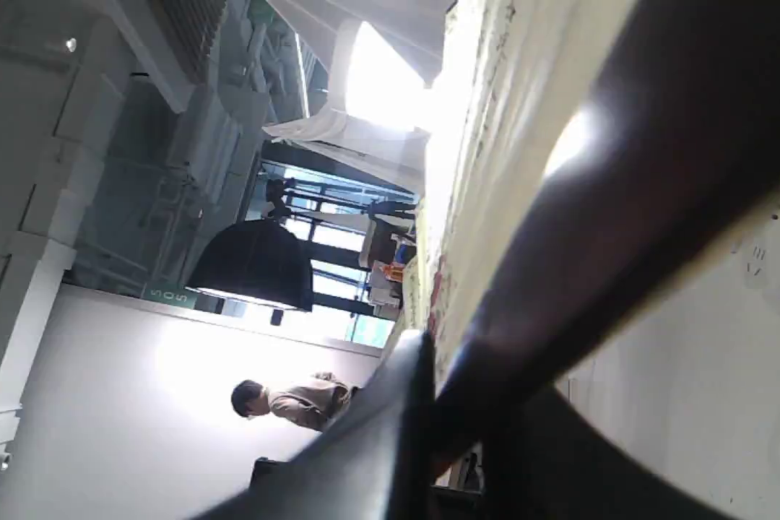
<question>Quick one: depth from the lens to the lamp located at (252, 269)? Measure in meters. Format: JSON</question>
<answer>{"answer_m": 3.73}</answer>
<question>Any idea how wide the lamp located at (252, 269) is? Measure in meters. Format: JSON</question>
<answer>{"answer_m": 0.62}</answer>
